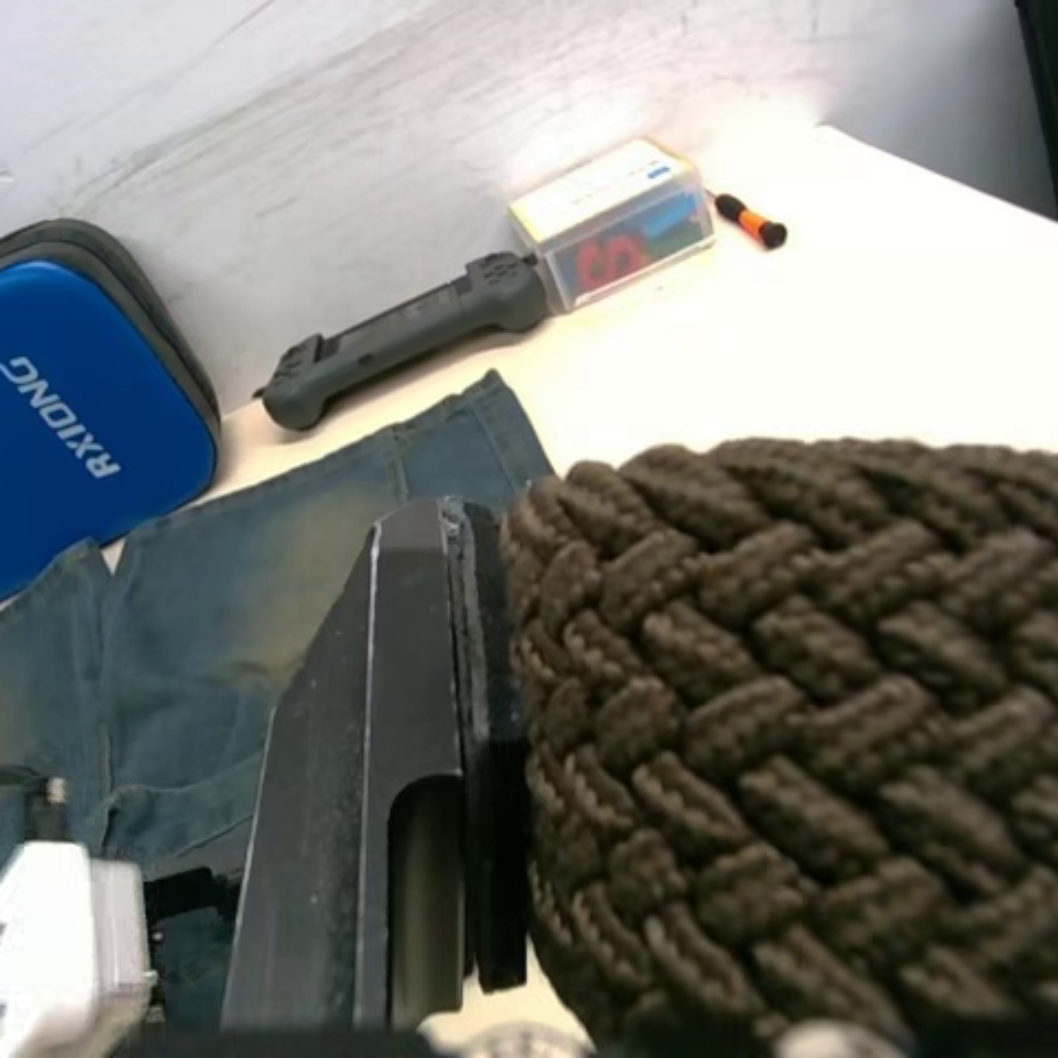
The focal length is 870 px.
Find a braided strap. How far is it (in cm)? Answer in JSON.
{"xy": [836, 682], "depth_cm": 6.0}
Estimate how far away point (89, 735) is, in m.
0.468
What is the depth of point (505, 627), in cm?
6.8
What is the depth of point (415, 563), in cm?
7.3
